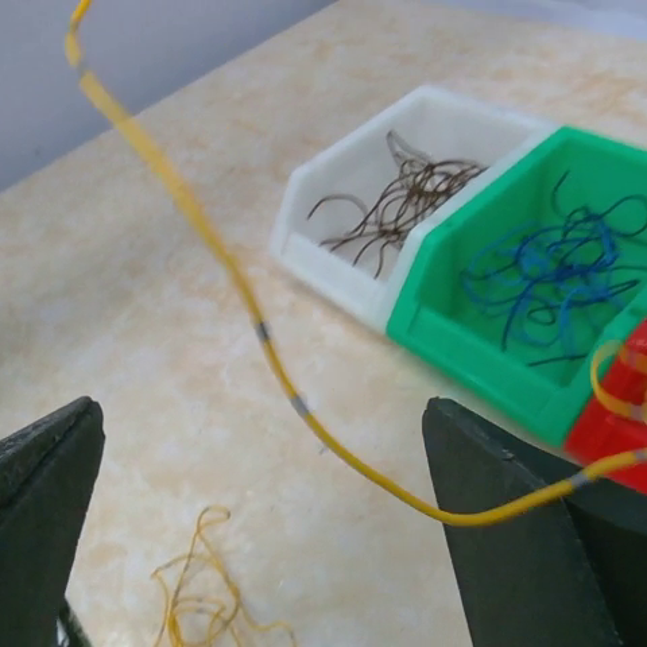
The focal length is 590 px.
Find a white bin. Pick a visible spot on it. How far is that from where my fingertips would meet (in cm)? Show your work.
Where the fingertips would meet: at (265, 408), depth ≈ 14.9 cm
White bin: at (449, 124), depth ≈ 44.6 cm
Ahead = object depth - fingertip depth = 44.6 - 14.9 = 29.7 cm
Right of the fingertips ≈ 13.3 cm
Down from the fingertips ≈ -17.6 cm
Distance = √(ahead² + right² + down²) = √(29.7² + 13.3² + (-17.6)²) = 37.0 cm
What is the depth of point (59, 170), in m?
0.664
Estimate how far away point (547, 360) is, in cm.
35.5
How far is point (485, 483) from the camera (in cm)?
10.7
